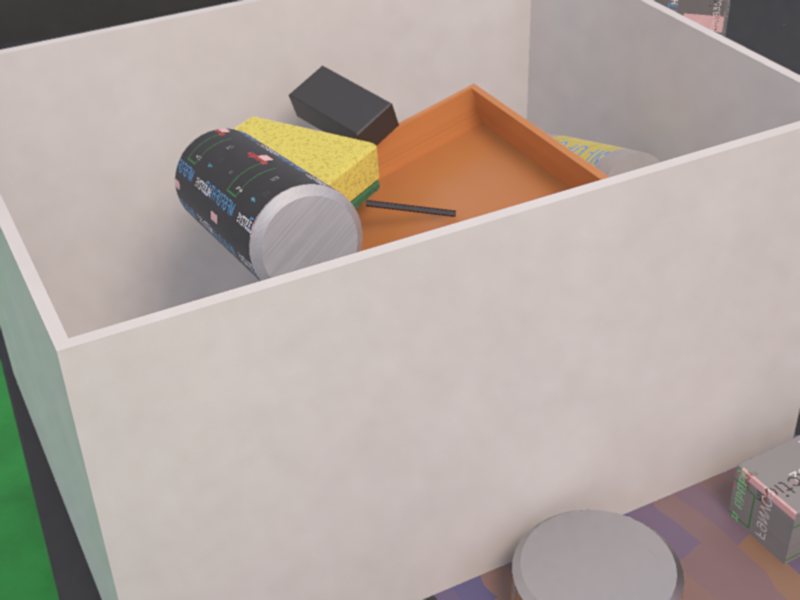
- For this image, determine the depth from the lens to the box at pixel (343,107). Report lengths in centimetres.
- about 70 centimeters
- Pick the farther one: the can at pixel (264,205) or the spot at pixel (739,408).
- the spot at pixel (739,408)
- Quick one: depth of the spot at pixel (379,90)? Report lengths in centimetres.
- about 80 centimeters
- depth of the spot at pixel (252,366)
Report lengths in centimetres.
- about 48 centimeters
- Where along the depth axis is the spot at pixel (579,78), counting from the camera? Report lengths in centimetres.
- about 79 centimeters
